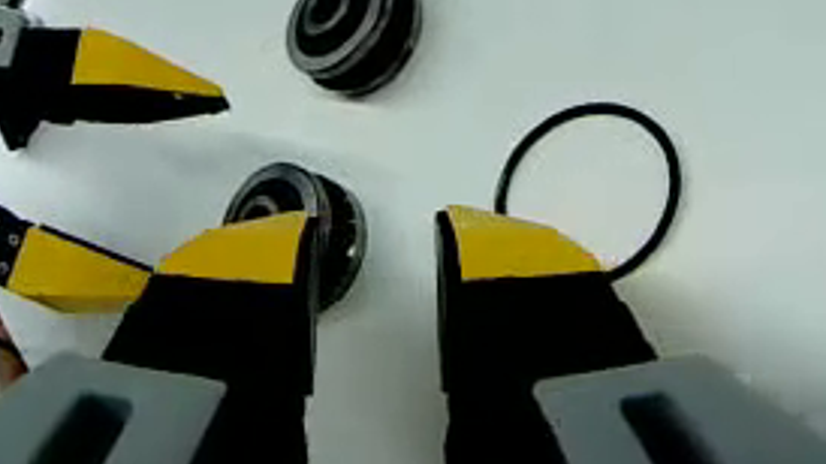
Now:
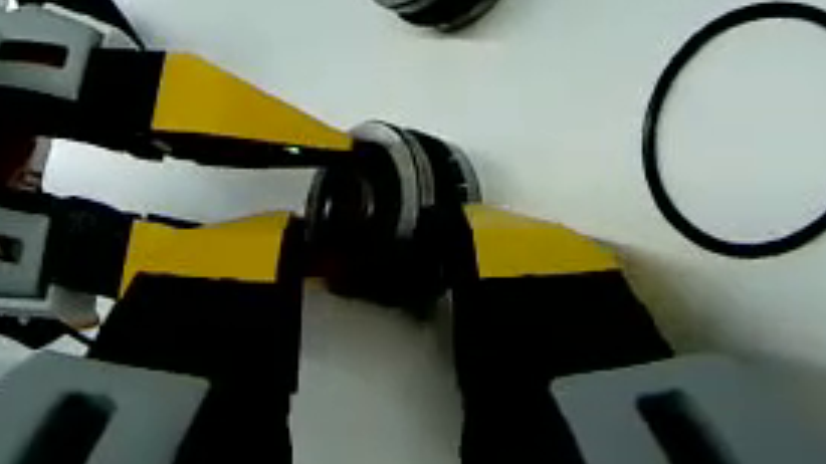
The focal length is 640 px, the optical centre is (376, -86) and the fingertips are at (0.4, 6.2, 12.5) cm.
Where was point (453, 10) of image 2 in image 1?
[358, 80]
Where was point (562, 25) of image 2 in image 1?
[444, 101]
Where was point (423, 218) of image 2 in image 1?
[320, 241]
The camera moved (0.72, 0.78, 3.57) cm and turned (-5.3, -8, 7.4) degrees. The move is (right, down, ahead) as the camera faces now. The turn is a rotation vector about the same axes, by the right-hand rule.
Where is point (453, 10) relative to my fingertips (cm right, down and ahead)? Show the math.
Same point in image 1: (358, 80)
Lens distortion: too large to triangulate
Depth ≈ 15.0 cm
Right of the camera = (x - centre x) × depth / focal length = (453 - 376) × 15.0 / 640 = 1.8 cm
Down from the camera = (y - centre y) × depth / focal length = (10 - (-86)) × 15.0 / 640 = 2.2 cm
Offset = (right, down, depth) - fingertips = (1.8, 2.2, 15.0) - (0.4, 6.2, 12.5) = (1.4, -4.0, 2.5) cm
Would closing now pinch that exact spot? no
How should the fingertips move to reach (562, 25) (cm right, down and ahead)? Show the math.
Same point in image 1: (444, 101)
Lens distortion: small
With the camera's turn undone = (444, 101) rotated by (5.3, 8, -7.4) degrees = (554, 26)
Shift in x = 554 - 562 = -8 px, too small to triangulate
Depth ≈ 13.2 cm
Right of the camera ≈ 4.0 cm
Down from the camera ≈ 2.4 cm
Offset = (right, down, depth) - fingertips = (4.0, 2.4, 13.2) - (0.4, 6.2, 12.5) = (3.6, -3.8, 0.7) cm
Would closing now pinch that exact spot? no
